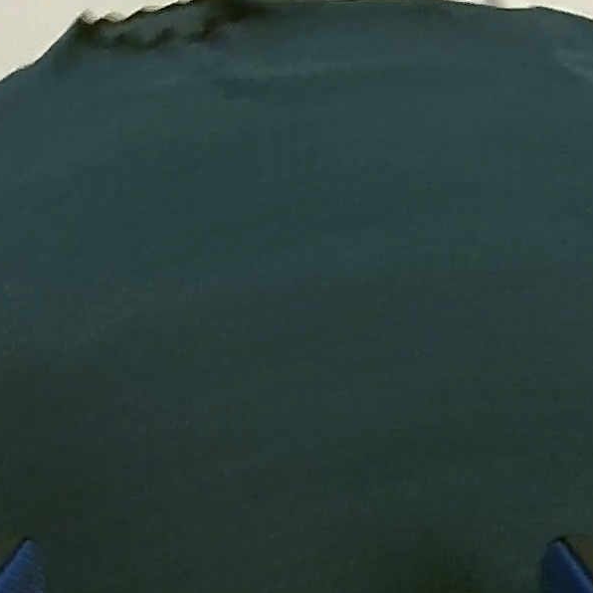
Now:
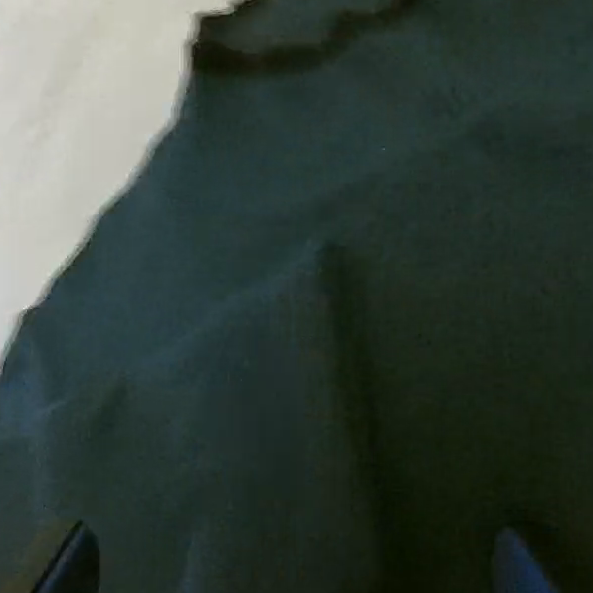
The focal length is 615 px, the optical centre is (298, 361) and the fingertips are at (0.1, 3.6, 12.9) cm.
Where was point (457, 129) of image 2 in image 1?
[202, 74]
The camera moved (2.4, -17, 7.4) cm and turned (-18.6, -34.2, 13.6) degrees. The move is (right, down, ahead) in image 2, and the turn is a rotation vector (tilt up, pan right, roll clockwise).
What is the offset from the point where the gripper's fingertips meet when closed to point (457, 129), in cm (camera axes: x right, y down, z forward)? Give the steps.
In image 1: (202, 74)
Lens distortion: too large to triangulate
Depth by eye: about 13.4 cm
Right of the camera: about 3.7 cm
Down from the camera: about -5.4 cm
From the fingertips = (right, down, depth) - fingertips = (3.7, -5.4, 13.4) - (0.1, 3.6, 12.9) = (3.6, -9.0, 0.5) cm
Between the fingers? no
